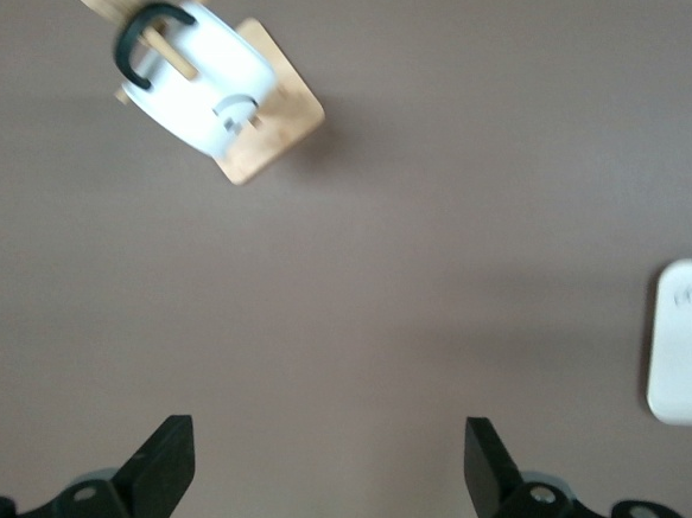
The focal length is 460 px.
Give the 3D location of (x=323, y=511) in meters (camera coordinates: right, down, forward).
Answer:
(-0.034, 0.381, 0.683)

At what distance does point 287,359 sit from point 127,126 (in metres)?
0.402

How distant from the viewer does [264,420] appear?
678mm

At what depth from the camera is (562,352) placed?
0.628 m

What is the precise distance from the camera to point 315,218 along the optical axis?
2.112 feet

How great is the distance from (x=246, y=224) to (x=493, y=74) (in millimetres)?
391

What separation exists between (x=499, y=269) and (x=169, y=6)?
48.9 centimetres

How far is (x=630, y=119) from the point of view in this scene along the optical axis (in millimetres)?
592

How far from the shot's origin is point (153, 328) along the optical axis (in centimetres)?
68.1

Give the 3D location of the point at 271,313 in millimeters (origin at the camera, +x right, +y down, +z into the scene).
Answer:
(-107, 78, 662)

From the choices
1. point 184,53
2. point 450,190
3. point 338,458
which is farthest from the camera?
point 338,458

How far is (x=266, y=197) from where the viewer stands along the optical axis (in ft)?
2.124

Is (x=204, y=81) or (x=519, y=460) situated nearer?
(x=204, y=81)

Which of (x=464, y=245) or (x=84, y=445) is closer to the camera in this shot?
(x=464, y=245)

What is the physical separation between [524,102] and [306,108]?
0.288m

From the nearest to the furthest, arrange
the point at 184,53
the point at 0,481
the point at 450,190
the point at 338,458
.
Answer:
the point at 184,53
the point at 450,190
the point at 338,458
the point at 0,481

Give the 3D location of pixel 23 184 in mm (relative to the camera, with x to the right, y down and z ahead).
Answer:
(-469, -109, 679)

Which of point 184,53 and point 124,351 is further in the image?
point 124,351

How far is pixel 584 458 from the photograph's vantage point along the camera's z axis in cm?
63.8

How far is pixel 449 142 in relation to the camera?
61.7 cm

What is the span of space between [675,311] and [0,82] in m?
0.994

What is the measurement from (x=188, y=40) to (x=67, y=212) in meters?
0.454

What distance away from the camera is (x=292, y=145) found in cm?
63.5
